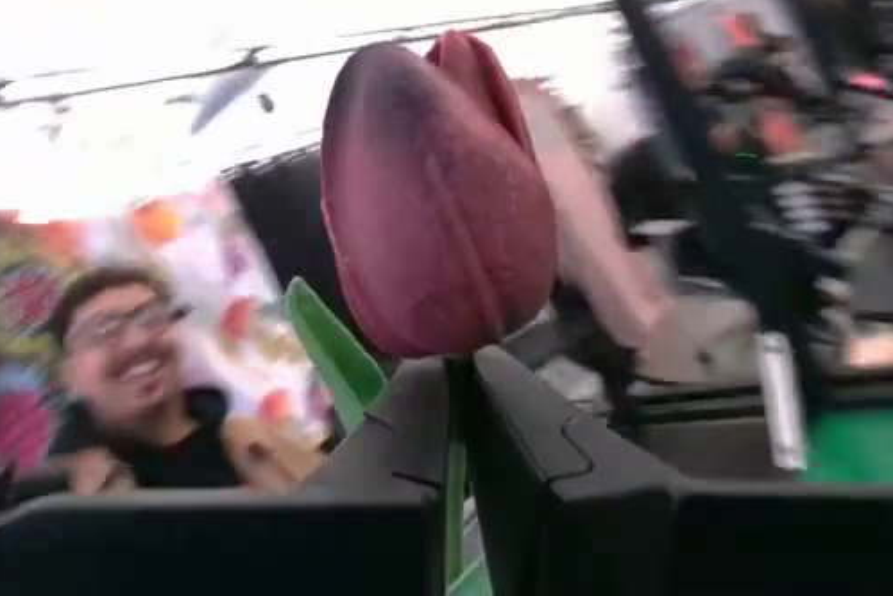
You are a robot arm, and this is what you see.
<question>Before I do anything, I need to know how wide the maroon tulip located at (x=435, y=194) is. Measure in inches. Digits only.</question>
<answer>1.5</answer>
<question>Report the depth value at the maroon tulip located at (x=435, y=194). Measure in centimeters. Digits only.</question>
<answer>8.7</answer>
